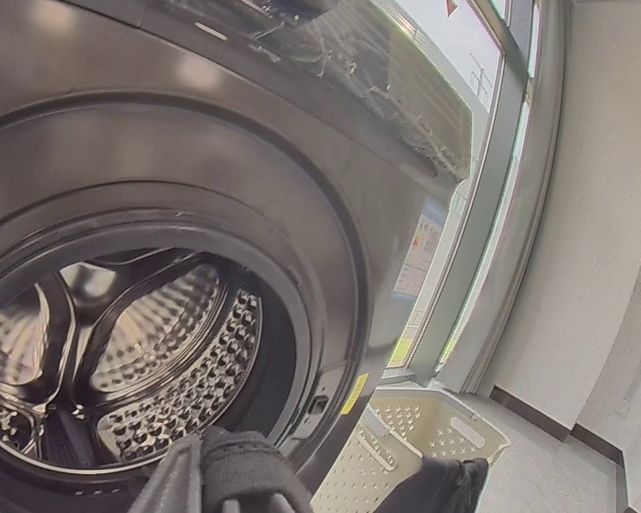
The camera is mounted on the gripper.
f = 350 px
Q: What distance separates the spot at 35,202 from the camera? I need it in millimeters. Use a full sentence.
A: The range from the camera to the spot at 35,202 is 140 mm.
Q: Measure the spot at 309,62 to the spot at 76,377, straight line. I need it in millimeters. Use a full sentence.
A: The spot at 309,62 and the spot at 76,377 are 559 mm apart.
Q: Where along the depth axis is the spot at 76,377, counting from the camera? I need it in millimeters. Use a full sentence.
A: The spot at 76,377 lies at roughly 452 mm from the camera.
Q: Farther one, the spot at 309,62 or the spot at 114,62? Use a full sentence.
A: Comparing how far the spot at 309,62 and the spot at 114,62 are from the camera, the farther is the spot at 309,62.
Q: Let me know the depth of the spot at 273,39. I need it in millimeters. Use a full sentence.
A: The spot at 273,39 sits 196 mm from the camera.
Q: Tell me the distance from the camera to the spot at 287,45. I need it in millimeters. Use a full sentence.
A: From the lens, the spot at 287,45 is about 204 mm away.
